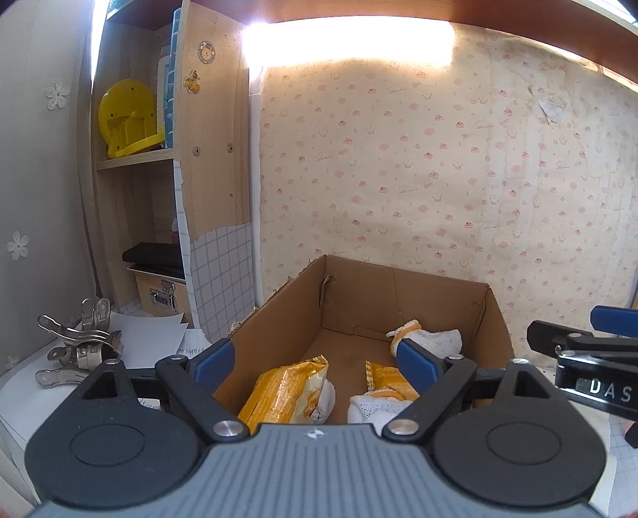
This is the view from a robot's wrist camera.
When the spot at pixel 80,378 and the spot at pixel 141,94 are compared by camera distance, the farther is the spot at pixel 141,94.
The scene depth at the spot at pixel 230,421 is 63 mm.
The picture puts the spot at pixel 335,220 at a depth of 373 mm.
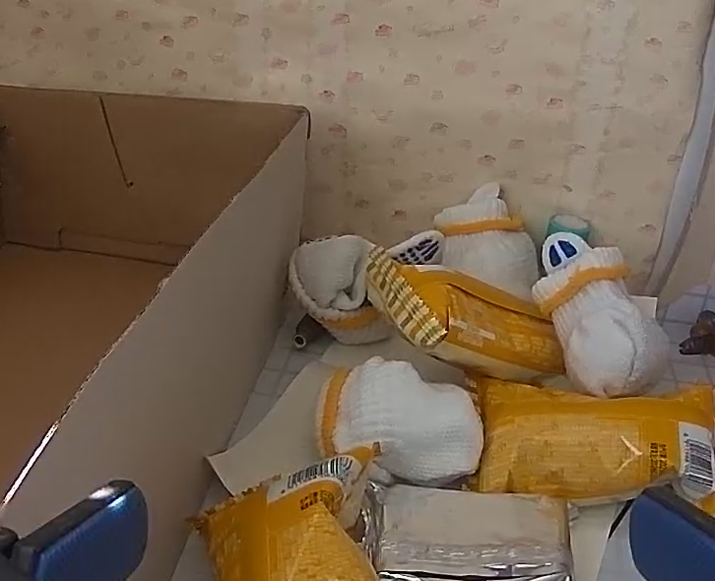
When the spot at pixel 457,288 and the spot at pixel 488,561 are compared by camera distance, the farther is the spot at pixel 457,288.
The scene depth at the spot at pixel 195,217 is 444 mm.
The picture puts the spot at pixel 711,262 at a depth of 419 mm.
